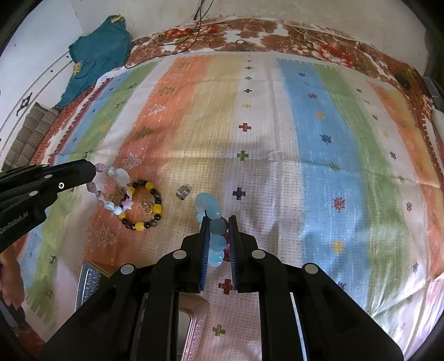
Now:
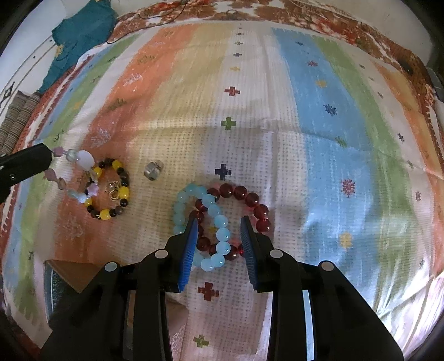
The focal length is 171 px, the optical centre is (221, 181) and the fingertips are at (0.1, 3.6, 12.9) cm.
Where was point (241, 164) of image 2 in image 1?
[253, 187]
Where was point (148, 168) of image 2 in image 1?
[180, 190]
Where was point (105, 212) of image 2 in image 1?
[139, 224]
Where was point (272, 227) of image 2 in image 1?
[276, 236]
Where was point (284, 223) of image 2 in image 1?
[286, 233]
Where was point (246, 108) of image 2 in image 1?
[257, 143]
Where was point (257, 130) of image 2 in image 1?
[265, 161]
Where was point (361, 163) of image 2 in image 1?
[351, 183]
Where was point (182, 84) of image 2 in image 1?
[202, 119]
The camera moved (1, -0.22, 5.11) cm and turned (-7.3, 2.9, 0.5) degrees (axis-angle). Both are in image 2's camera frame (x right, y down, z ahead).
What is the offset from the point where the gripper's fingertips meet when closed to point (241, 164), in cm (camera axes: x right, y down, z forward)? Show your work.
Match in image 1: (253, 187)
Lens distortion: small
Corrected for the turn = (253, 187) rotated by (7.3, -2.9, -0.5) degrees = (244, 165)
Disparity in x = 244 - 241 = 3 px, too small to triangulate
Depth by eye ≈ 16.8 cm
Right of the camera = (x - centre x) * depth / focal length = (241 - 221) * 16.8 / 171 = 2.0 cm
Down from the camera = (y - centre y) * depth / focal length = (164 - 181) * 16.8 / 171 = -1.7 cm
Offset = (right, down, depth) - fingertips = (2.0, -1.7, 16.8) - (0.1, 3.6, 12.9) = (1.9, -5.3, 3.9) cm
Between the fingers? no
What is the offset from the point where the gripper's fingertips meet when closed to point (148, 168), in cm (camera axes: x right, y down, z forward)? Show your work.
Match in image 1: (180, 190)
Lens distortion: too large to triangulate
Depth by eye ≈ 16.7 cm
Right of the camera ≈ -7.7 cm
Down from the camera ≈ -1.4 cm
Offset = (right, down, depth) - fingertips = (-7.7, -1.4, 16.7) - (0.1, 3.6, 12.9) = (-7.8, -5.0, 3.8) cm
Between the fingers? no
